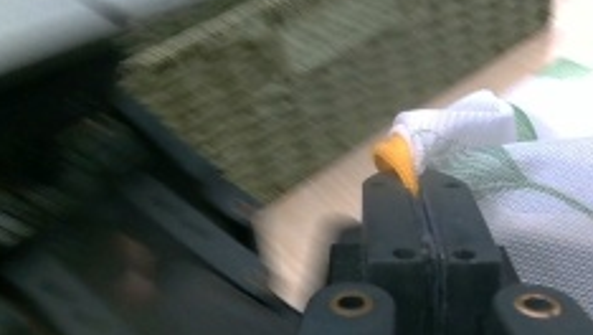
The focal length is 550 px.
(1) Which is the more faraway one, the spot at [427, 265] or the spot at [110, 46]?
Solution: The spot at [110, 46].
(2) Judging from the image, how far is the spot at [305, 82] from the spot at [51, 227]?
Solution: 213 millimeters.
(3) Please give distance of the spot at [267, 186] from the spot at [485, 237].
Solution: 269 millimeters.
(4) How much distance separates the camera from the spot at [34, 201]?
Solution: 136 millimeters.
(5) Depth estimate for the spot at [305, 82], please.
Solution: 331 millimeters.
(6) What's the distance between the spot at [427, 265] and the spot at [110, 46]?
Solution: 74 millimeters.
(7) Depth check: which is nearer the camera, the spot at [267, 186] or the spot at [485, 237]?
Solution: The spot at [485, 237].
